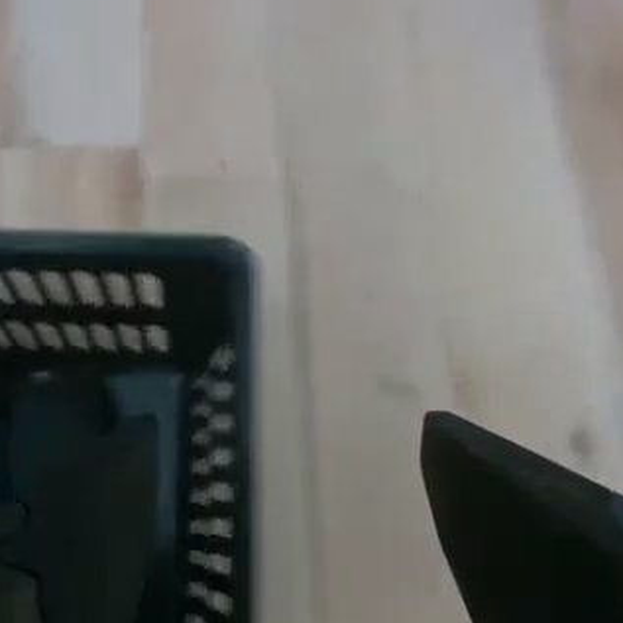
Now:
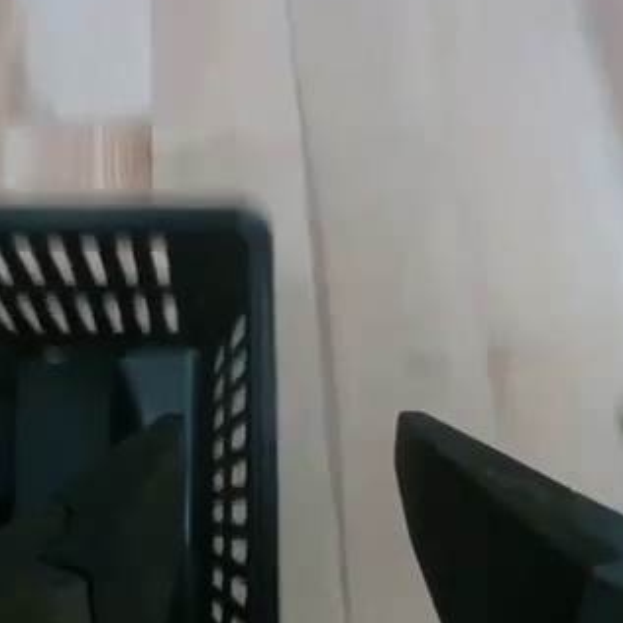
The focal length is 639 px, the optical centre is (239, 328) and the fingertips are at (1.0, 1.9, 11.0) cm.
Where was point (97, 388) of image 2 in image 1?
[86, 406]
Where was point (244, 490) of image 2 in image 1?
[227, 508]
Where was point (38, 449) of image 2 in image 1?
[29, 464]
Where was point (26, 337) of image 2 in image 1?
[17, 352]
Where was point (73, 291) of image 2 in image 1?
[66, 313]
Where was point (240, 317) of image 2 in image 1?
[224, 343]
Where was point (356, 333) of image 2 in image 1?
[332, 358]
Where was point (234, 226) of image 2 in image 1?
[220, 253]
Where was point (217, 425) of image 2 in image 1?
[197, 442]
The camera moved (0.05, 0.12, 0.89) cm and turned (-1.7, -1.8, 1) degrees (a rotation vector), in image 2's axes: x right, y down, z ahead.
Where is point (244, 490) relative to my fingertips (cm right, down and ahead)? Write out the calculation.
Match in image 1: (227, 508)
Lens distortion: small
With the camera's turn undone = (227, 508) rotated by (1.7, 1.8, -1) degrees = (250, 488)
Parallax in x = 250 - 244 = 6 px, too small to triangulate
Depth by eye ≈ 12.3 cm
Right of the camera = (x - centre x) * depth / focal length = (244 - 239) * 12.3 / 639 = 0.1 cm
Down from the camera = (y - centre y) * depth / focal length = (490 - 328) * 12.3 / 639 = 3.1 cm
From the fingertips = (right, down, depth) - fingertips = (0.1, 3.1, 12.3) - (1.0, 1.9, 11.0) = (-0.9, 1.2, 1.3) cm
Would the fingertips close on that exact spot? maybe
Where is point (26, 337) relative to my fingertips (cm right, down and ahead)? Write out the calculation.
Match in image 1: (17, 352)
Lens distortion: small
With the camera's turn undone = (17, 352) rotated by (1.7, 1.8, -1) degrees = (40, 337)
Parallax in x = 40 - 26 = 14 px
Pixels from centre = 40 - 239 = -199 px
Depth = (focal length * move right - pixels from centre * move ahead) / parallax = (639 * 0.05 - (-199) * 0.89) / 14 = (31.95 - (-177.11)) / 14 = 209.06 / 14 = 14.9 cm
Right of the camera = (x - centre x) * depth / focal length = (26 - 239) * 14.9 / 639 = -5.0 cm
Down from the camera = (y - centre y) * depth / focal length = (337 - 328) * 14.9 / 639 = 0.2 cm
From the fingertips = (right, down, depth) - fingertips = (-5.0, 0.2, 14.9) - (1.0, 1.9, 11.0) = (-6.0, -1.7, 3.9) cm
Would the fingertips close on that exact spot? no
